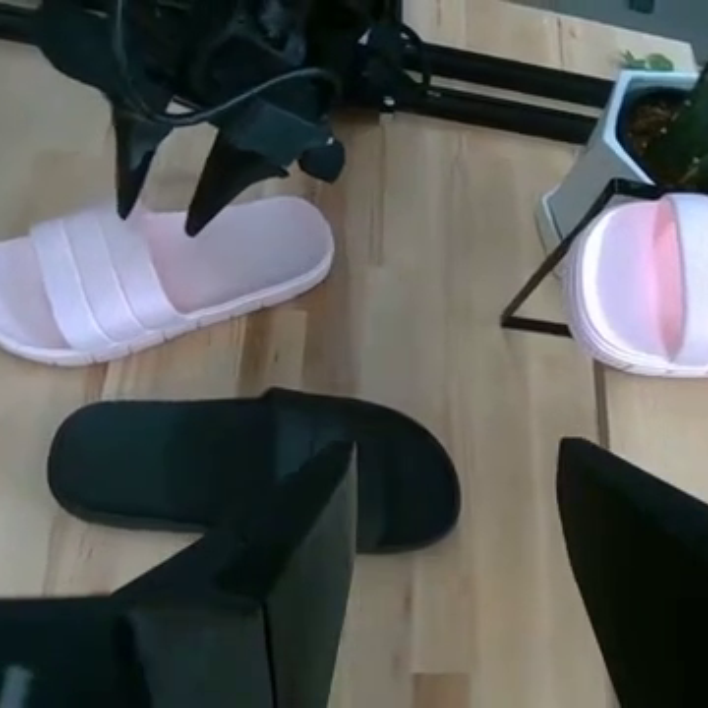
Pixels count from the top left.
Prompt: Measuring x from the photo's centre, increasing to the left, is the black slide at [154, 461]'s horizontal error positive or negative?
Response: Positive.

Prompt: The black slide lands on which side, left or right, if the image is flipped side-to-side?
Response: Right.

